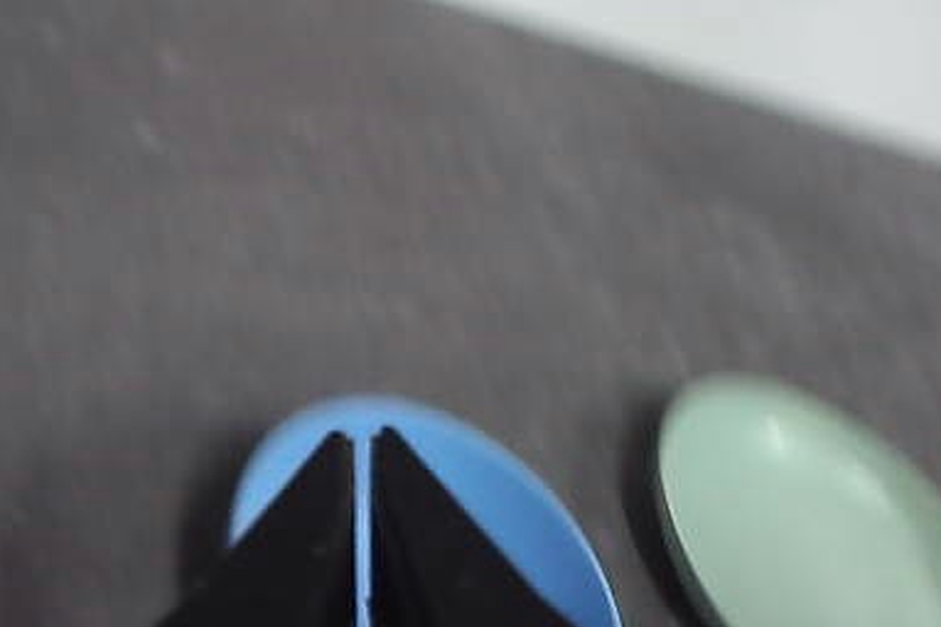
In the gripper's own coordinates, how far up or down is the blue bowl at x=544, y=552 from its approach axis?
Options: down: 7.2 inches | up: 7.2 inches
down: 7.2 inches
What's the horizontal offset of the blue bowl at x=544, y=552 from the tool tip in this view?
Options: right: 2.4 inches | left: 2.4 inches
right: 2.4 inches
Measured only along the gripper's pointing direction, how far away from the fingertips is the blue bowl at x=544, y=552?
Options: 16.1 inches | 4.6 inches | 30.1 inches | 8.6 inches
8.6 inches
